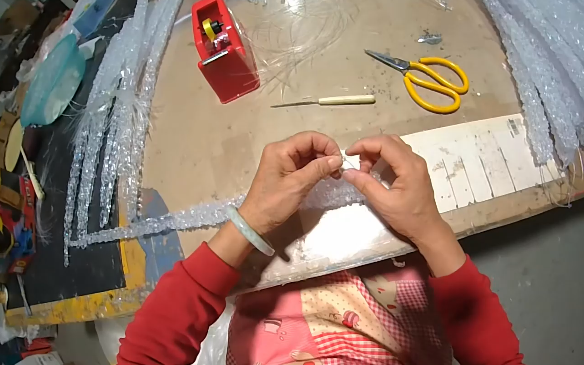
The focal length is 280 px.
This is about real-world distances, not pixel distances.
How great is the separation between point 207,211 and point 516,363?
0.45m

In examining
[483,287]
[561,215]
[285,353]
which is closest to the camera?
[483,287]

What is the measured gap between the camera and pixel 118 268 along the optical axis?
410mm

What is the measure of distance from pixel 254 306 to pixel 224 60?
0.39 m

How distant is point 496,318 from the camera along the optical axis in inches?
9.01

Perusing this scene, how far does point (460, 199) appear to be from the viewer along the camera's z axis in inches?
12.24

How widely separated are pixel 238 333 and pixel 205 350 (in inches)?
8.46

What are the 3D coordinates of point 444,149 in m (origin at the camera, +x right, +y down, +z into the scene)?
(0.201, -0.050, 0.335)

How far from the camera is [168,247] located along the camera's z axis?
15.78 inches

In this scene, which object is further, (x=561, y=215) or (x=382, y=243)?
(x=561, y=215)

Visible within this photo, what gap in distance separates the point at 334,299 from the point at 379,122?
310mm

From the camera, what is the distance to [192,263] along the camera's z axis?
272 mm

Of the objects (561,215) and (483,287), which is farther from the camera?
(561,215)

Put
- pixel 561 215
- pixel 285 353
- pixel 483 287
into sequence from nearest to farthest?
pixel 483 287, pixel 285 353, pixel 561 215

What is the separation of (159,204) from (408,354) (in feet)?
1.54

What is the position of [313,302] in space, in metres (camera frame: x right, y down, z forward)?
(0.035, 0.209, 0.458)

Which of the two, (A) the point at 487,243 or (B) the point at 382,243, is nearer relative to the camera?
(B) the point at 382,243

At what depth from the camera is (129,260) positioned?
16.14 inches

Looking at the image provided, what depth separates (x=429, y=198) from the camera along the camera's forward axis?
26.3 centimetres

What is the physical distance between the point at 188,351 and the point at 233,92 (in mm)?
364

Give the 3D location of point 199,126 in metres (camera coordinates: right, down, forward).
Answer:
(-0.154, -0.095, 0.442)

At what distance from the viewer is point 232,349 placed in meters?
0.45

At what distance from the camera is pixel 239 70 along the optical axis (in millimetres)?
389
